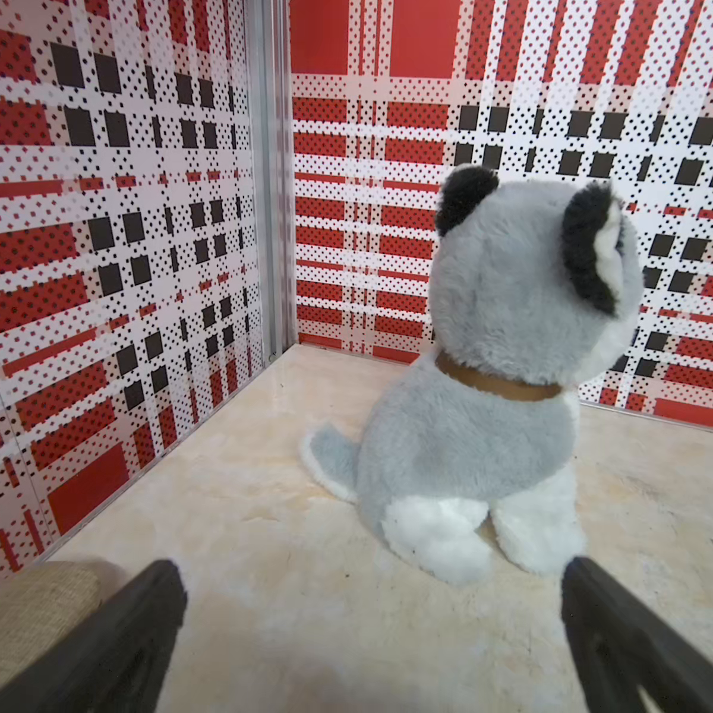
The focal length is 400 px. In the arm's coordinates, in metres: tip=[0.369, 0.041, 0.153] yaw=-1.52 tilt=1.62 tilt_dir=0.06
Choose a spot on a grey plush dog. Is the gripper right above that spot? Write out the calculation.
Grey plush dog: pixel (463, 451)
Spot straight below the gripper: below the picture
Error right in the picture ≈ 0.057 m
Error up in the picture ≈ 0.120 m
Picture right, in the arm's axes = (cos(yaw), sin(yaw)) = (cos(-1.52), sin(-1.52)) = (0.051, -0.999)
Picture up, in the arm's axes = (-sin(yaw), cos(yaw)) = (0.999, 0.051)
Move = error right · picture right + error up · picture up = 0.057 · (0.051, -0.999) + 0.120 · (0.999, 0.051) = (0.123, -0.051) m
Target = tip + move = (0.369, 0.041) + (0.123, -0.051) = (0.492, -0.010) m
Distance to move = √(0.123² + (-0.051)²) = 0.133 m
Lined up (within 0.02 m)? 0.133 ≥ 0.02, so no
